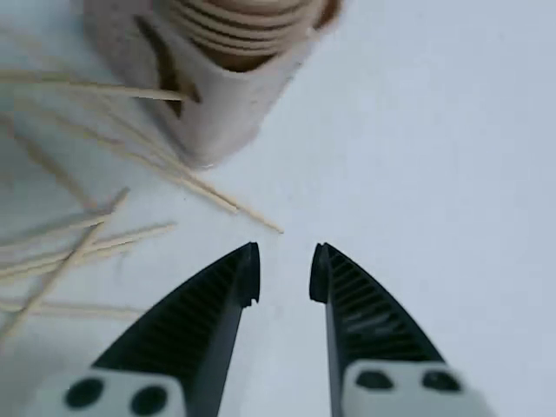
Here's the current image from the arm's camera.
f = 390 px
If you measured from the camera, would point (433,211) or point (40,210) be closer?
point (40,210)
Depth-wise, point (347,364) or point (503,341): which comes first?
point (347,364)
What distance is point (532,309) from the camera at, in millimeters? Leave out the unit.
378
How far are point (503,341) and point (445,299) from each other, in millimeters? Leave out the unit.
73
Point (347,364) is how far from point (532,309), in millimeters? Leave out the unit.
376
